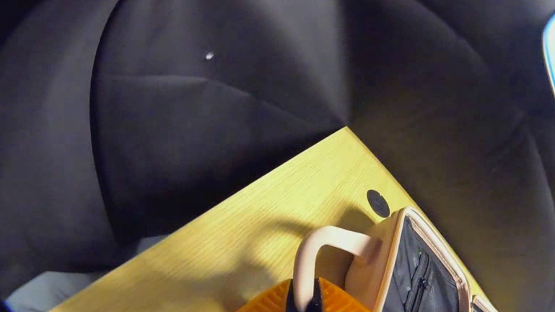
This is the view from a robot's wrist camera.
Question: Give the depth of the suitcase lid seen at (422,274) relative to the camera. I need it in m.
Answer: About 0.197 metres.

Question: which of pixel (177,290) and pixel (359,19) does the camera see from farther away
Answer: My answer is pixel (359,19).

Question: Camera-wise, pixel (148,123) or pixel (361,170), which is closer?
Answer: Going with pixel (148,123).

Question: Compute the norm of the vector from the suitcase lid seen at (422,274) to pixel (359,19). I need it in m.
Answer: Somewhere around 0.414 metres.

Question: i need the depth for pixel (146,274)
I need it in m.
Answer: About 0.135 metres.

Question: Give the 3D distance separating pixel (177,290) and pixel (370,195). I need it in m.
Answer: ~0.325 metres

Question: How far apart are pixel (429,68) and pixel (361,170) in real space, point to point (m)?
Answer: About 0.232 metres.

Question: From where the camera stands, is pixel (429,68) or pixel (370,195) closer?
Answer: Pixel (429,68) is closer.

